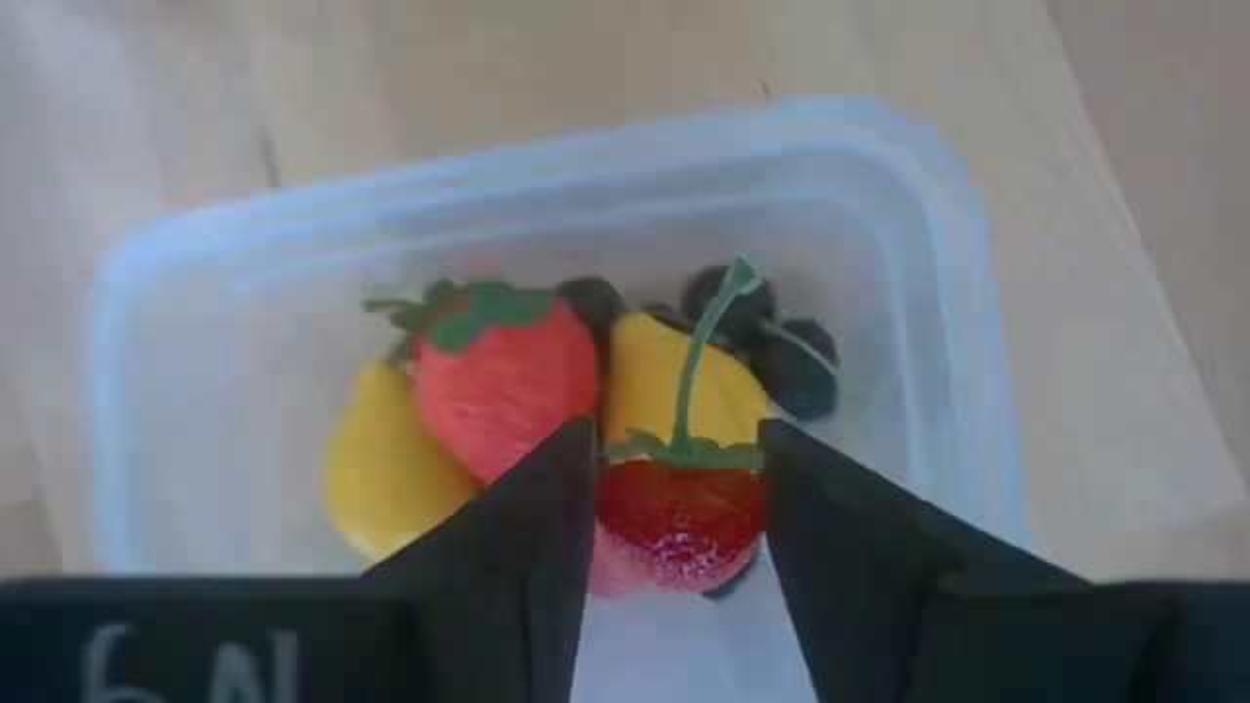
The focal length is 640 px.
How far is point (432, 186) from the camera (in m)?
0.205
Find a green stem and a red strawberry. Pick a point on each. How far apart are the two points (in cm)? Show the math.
Green stem: pixel (739, 274), depth ≈ 17.5 cm
Red strawberry: pixel (678, 514), depth ≈ 9.8 cm
Difference across the image ≈ 5.2 cm
Depth difference = 17.5 - 9.8 = 7.7 cm
Straight-line distance = √(difference across the image² + depth difference²) = √(5.2² + 7.7²) = 9.3 cm
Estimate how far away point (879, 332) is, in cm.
17.7
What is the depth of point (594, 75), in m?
0.193
